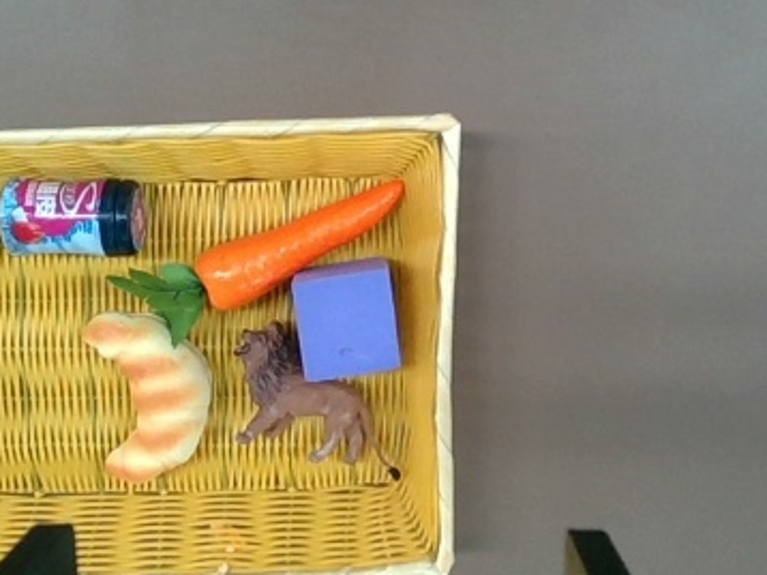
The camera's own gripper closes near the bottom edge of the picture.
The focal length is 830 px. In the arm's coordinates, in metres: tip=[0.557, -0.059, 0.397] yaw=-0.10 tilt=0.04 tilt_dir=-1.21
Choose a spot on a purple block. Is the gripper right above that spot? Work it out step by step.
Purple block: pixel (343, 301)
Where the gripper would land: (351, 248)
Error right in the picture ≈ -0.005 m
Error up in the picture ≈ -0.024 m
Picture right, in the arm's axes = (cos(yaw), sin(yaw)) = (cos(-0.10), sin(-0.10)) = (0.995, -0.100)
Picture up, in the arm's axes = (-sin(yaw), cos(yaw)) = (0.100, 0.995)
Move = error right × picture right + error up × picture up = -0.005 × (0.995, -0.100) + (-0.024) × (0.100, 0.995) = (-0.007, -0.023) m
Target = tip + move = (0.557, -0.059) + (-0.007, -0.023) = (0.550, -0.082) m
Distance to move = √((-0.007)² + (-0.023)²) = 0.024 m
Lined up (within 0.02 m)? 0.024 ≥ 0.02, so no
